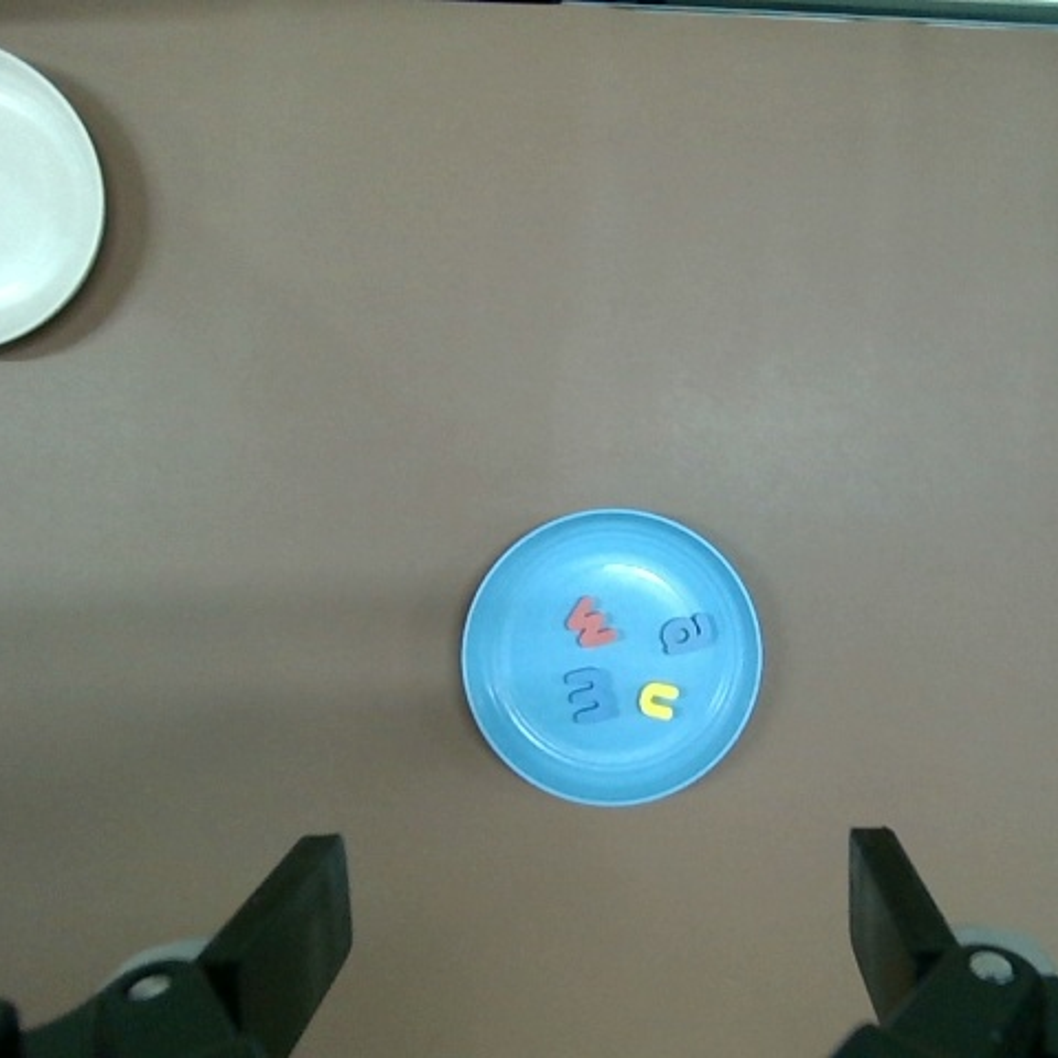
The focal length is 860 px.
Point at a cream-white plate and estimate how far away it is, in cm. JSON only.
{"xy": [5, 190], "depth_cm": 55.2}
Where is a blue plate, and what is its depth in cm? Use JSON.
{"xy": [527, 739], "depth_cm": 57.2}
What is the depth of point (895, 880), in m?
0.127
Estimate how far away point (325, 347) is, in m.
0.570
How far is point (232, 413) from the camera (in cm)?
56.8
